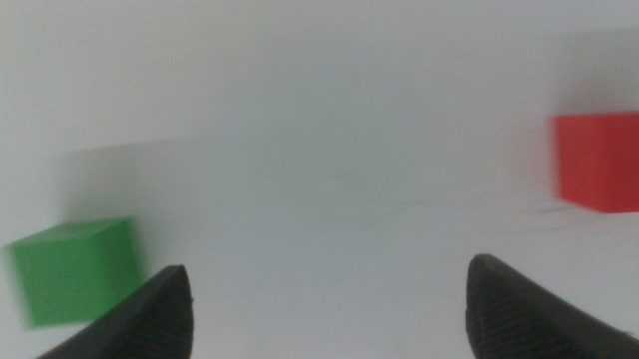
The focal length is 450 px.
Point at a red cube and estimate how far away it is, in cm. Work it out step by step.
Position in the image: (597, 138)
Opposite edges: (595, 115), (600, 211)
Apparent size = sqrt((600 - 595)^2 + (211 - 115)^2) = 96 px
Real size: about 4.9 cm
Distance = focal length * real size / apparent size = 450 * 4.9 / 96 = 23.0 cm
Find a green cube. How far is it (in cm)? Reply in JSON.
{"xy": [76, 260], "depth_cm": 24.5}
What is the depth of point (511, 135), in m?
0.279
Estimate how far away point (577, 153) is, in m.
0.254
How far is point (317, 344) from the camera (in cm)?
30.1
